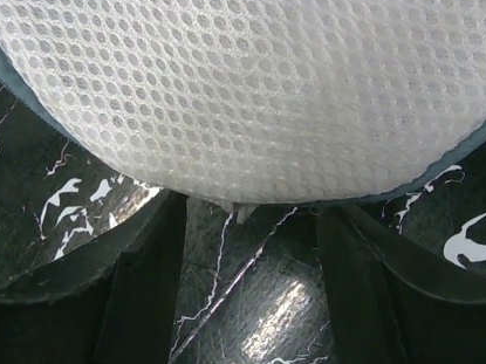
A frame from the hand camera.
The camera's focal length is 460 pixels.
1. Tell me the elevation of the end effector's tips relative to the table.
0.083 metres
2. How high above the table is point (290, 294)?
0.000 metres
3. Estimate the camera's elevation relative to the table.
0.230 metres
